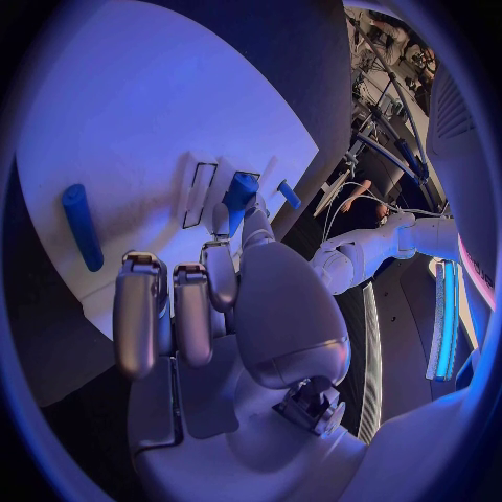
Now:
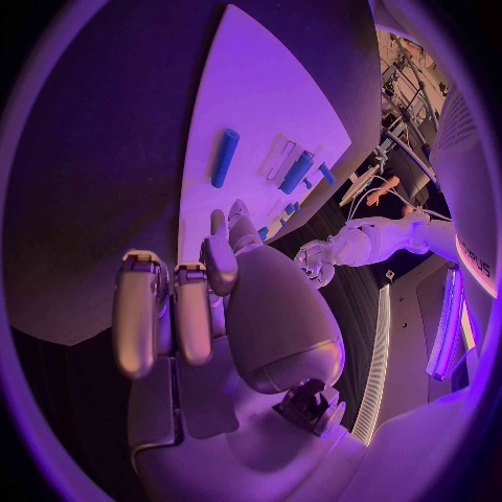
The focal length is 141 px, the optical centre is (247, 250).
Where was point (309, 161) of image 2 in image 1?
[249, 186]
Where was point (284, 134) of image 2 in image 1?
[197, 153]
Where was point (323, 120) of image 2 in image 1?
[270, 120]
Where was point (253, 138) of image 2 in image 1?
[133, 179]
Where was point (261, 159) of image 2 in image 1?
[168, 202]
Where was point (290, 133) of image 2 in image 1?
[208, 149]
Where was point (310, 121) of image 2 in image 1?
[244, 123]
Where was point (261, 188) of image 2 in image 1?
[192, 236]
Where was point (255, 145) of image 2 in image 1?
[144, 188]
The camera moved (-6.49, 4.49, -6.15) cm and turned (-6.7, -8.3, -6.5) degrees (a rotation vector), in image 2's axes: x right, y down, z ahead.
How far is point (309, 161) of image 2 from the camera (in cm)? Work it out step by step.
Same point in image 1: (249, 186)
Lens distortion: too large to triangulate
Depth by eye ≈ 17.3 cm
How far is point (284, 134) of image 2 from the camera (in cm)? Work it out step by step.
Same point in image 1: (197, 153)
Lens distortion: too large to triangulate
Depth by eye ≈ 15.1 cm
